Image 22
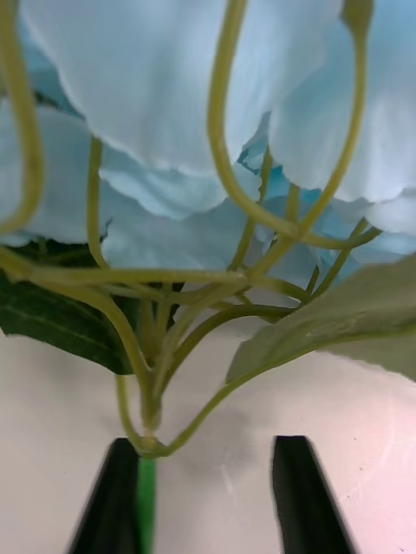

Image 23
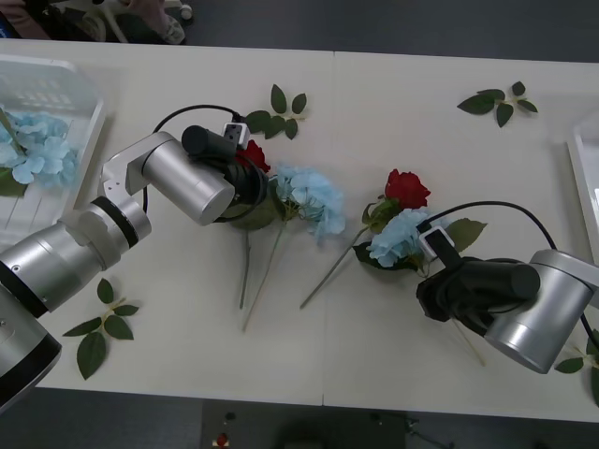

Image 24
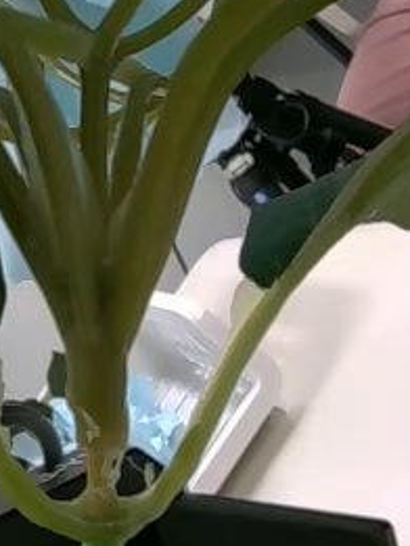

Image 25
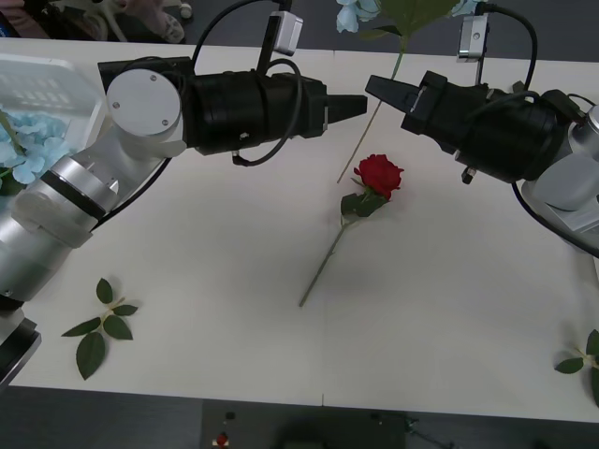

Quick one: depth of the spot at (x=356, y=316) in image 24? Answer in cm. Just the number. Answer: 70.8
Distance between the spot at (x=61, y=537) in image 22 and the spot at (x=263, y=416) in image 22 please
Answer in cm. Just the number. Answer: 8.2
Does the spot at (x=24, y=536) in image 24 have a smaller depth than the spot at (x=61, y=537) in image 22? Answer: no
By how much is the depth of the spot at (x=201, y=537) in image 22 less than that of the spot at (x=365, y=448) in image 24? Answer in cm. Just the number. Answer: 47.2
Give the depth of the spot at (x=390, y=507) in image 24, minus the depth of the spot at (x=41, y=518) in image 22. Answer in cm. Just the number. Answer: 41.6
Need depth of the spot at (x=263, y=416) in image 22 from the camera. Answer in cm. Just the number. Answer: 11.9
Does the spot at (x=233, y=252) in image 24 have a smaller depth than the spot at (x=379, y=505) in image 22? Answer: no
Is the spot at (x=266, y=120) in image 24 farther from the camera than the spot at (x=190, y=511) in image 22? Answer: yes
